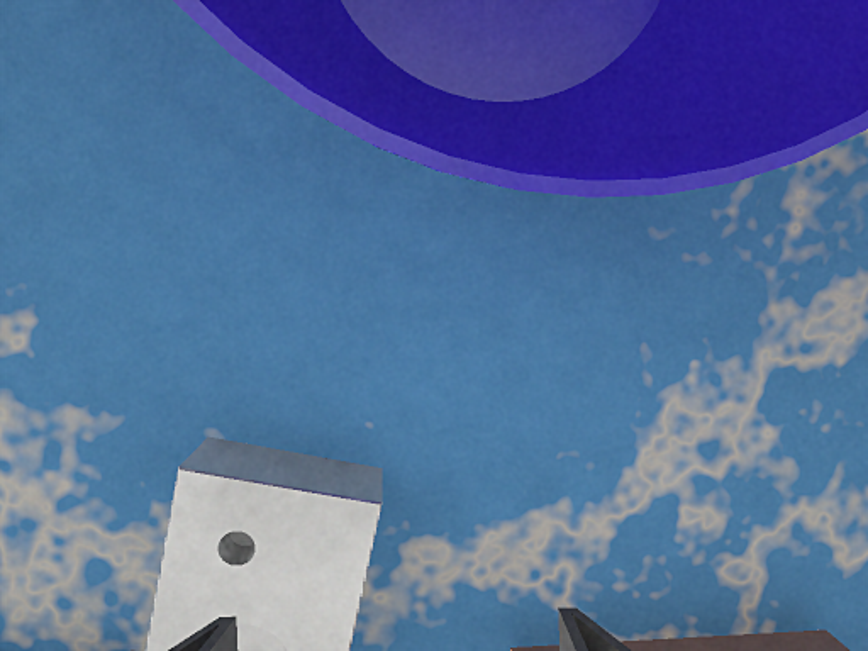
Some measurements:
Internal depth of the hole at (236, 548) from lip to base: 0.011 meters
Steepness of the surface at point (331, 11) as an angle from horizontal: 61°
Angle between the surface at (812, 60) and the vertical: 19°
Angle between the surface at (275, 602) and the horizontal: 0°
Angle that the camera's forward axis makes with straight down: 8°
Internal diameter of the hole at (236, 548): 0.010 meters
